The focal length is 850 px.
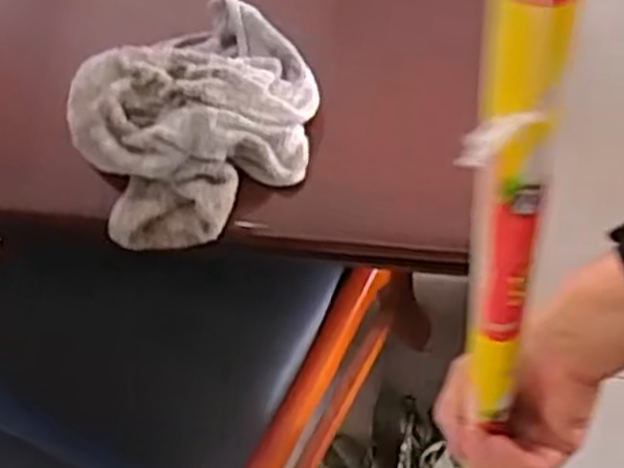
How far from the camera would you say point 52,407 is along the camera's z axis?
3.511 ft

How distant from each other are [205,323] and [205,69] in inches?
19.03

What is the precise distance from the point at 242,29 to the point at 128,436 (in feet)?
1.96

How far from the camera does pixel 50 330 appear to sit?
3.480ft

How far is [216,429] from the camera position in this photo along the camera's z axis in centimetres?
111.6

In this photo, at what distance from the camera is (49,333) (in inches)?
41.73

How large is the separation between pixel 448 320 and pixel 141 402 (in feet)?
1.62

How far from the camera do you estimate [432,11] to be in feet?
2.83

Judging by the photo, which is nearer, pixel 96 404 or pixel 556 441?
pixel 556 441

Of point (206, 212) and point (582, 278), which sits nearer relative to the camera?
point (582, 278)

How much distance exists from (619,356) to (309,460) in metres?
0.74

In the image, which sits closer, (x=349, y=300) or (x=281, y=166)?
(x=281, y=166)

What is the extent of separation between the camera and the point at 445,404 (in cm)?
50.7

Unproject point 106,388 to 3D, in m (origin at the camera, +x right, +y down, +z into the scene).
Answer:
(-0.248, 0.190, 1.088)

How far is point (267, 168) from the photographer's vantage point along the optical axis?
2.208 ft

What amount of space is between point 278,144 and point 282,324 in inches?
18.73

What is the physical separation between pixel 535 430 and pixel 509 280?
177 mm

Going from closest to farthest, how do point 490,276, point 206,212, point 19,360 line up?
point 490,276
point 206,212
point 19,360

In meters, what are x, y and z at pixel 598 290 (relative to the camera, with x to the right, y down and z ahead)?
(0.158, 0.032, 0.452)

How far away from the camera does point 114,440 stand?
1.09m

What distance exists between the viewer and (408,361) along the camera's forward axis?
1.41 metres

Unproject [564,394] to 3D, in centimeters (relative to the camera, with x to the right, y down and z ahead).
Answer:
(14.4, 9.2, 46.8)

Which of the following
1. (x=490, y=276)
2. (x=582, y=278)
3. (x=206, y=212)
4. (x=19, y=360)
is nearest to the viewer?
(x=490, y=276)
